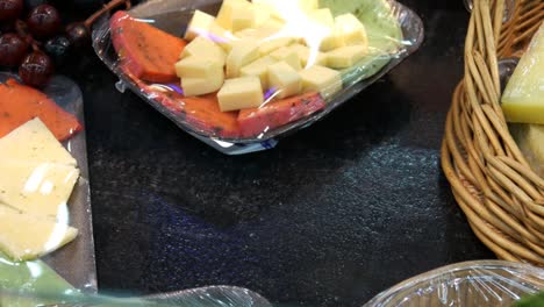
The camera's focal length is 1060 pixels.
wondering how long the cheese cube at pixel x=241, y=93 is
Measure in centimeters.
Physically, the cheese cube at pixel x=241, y=93 is about 2.4 cm in length.
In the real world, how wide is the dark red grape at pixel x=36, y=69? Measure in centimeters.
The breadth of the dark red grape at pixel x=36, y=69 is about 1.8 cm.
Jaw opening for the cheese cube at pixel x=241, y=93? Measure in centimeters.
The cheese cube at pixel x=241, y=93 is approximately 1.6 cm in width.
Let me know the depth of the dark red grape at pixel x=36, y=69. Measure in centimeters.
The dark red grape at pixel x=36, y=69 has a depth from the camera of 57.5 cm.
